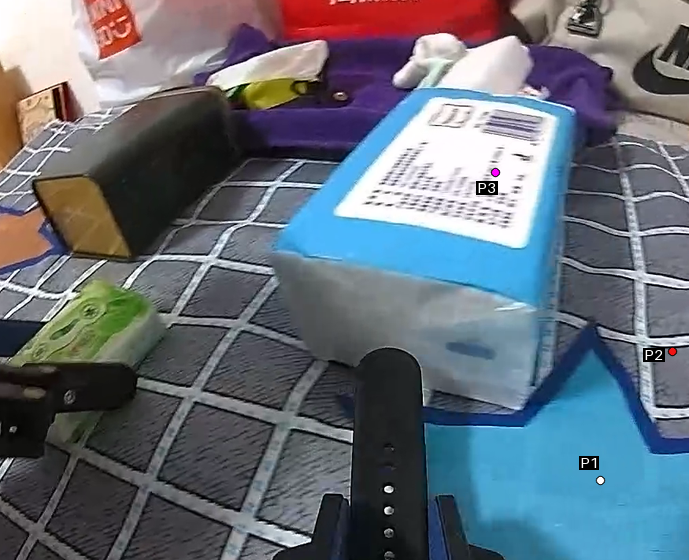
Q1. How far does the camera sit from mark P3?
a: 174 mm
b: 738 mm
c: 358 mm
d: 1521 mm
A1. a

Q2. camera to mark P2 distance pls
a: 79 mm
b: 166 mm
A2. b

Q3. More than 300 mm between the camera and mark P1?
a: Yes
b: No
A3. b

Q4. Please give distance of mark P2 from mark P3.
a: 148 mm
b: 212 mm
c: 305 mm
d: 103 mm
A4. d

